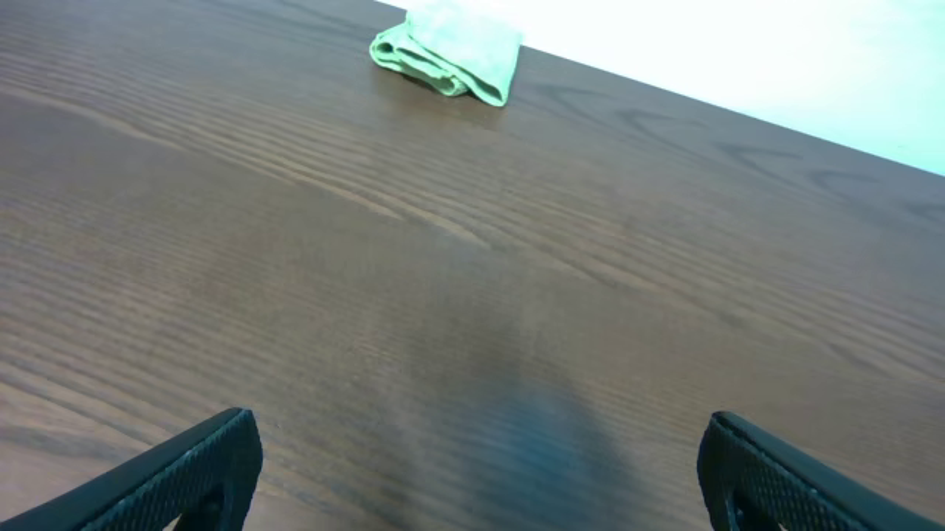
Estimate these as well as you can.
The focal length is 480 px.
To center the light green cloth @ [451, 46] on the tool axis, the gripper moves 23 mm to the left and 61 mm up.
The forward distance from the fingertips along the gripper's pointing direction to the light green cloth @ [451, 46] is 412 mm.
